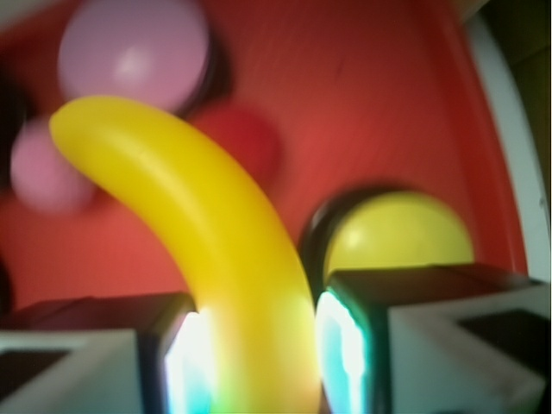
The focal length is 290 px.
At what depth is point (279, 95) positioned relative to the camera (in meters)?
0.156

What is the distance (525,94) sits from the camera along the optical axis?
0.546ft

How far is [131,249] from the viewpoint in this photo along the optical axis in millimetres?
158

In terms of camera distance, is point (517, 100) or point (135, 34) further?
point (517, 100)

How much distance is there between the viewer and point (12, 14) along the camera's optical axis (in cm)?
14.6

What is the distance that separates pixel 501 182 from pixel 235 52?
16.2 centimetres

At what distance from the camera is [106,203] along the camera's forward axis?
15.6 centimetres

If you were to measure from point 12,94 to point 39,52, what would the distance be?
34mm

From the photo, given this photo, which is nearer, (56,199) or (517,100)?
(56,199)

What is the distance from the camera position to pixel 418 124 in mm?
158

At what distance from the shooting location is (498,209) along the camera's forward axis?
14.8 centimetres

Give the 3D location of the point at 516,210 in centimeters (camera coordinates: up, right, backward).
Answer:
(0.1, 14.1, -14.6)

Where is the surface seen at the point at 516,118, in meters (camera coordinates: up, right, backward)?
(0.060, 0.163, -0.167)

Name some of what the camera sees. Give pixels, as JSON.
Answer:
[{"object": "banana", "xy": [216, 250]}]

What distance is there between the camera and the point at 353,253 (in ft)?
0.420

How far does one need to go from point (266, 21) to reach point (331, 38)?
0.038 metres

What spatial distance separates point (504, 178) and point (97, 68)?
8.53 inches
